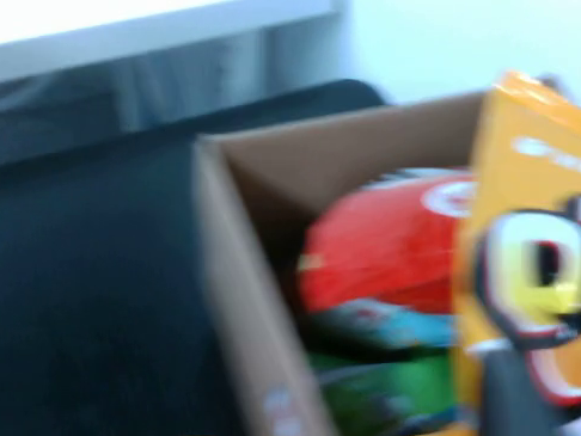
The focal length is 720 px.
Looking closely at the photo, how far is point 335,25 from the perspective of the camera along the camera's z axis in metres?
0.63

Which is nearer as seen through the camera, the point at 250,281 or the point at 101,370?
the point at 250,281

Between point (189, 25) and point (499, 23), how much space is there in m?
0.28

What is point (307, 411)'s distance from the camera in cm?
29.2

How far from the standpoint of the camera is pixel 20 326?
1.520 feet

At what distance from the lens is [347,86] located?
0.61 m

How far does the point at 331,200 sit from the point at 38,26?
0.921 ft

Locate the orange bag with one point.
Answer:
(569, 264)

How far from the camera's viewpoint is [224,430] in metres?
0.44

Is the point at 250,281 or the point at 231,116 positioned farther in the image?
the point at 231,116

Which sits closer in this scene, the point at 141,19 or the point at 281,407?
the point at 281,407

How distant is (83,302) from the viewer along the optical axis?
18.75 inches

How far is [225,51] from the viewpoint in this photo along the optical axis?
2.239 feet

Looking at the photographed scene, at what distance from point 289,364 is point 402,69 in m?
0.32

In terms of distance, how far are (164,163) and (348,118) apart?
0.17 metres

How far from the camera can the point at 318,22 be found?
65.1 centimetres

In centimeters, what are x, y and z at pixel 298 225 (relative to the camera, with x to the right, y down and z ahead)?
(0.5, 0.5, 49.4)

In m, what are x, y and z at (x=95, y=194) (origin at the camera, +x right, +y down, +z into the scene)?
(-0.140, -0.017, 0.524)
